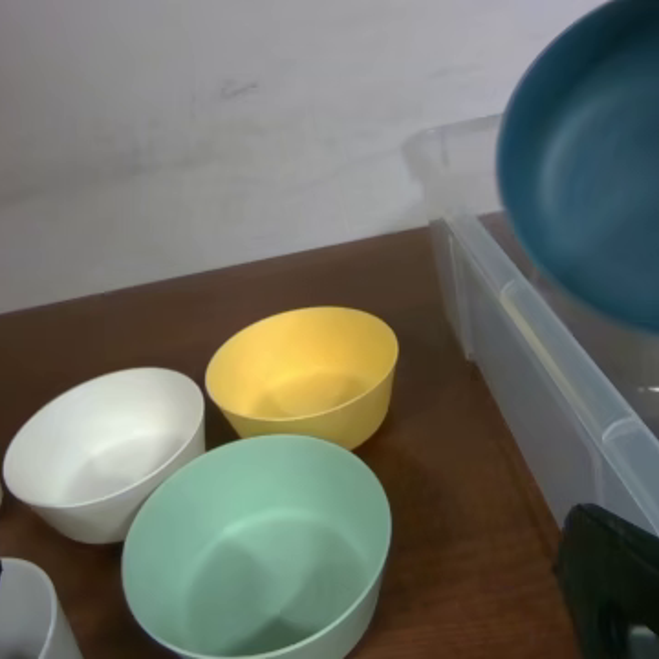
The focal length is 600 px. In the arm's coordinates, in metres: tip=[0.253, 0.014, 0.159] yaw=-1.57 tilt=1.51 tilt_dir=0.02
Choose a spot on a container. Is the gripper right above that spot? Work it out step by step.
Container: at (302, 372)
Going straight down, the gripper lands: below the image
Gap right in the image: about -0.019 m
Gap up in the image: about 0.289 m
Image right, in the arm's axes = (cos(yaw), sin(yaw)) = (cos(-1.57), sin(-1.57)) = (0.001, -1.000)
Image up, in the arm's axes = (-sin(yaw), cos(yaw)) = (1.000, 0.001)
Move = gap right * image right + gap up * image up = -0.019 * (0.001, -1.000) + 0.289 * (1.000, 0.001) = (0.289, 0.019) m
Target = tip + move = (0.253, 0.014) + (0.289, 0.019) = (0.542, 0.033) m
Length of the move = sqrt(0.289^2 + 0.019^2) = 0.290 m
Lined up (within 0.02 m)? 0.290 >= 0.02, so no
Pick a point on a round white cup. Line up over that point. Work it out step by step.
Round white cup: at (110, 438)
Going straight down, the gripper lands: below the image
Gap right in the image: about -0.148 m
Gap up in the image: about 0.239 m
Image right, in the arm's axes = (cos(yaw), sin(yaw)) = (cos(-1.57), sin(-1.57)) = (0.001, -1.000)
Image up, in the arm's axes = (-sin(yaw), cos(yaw)) = (1.000, 0.001)
Move = gap right * image right + gap up * image up = -0.148 * (0.001, -1.000) + 0.239 * (1.000, 0.001) = (0.239, 0.148) m
Target = tip + move = (0.253, 0.014) + (0.239, 0.148) = (0.492, 0.162) m
Length of the move = sqrt(0.239^2 + 0.148^2) = 0.281 m
Lined up before the move (within 0.02 m)? 0.281 >= 0.02, so no
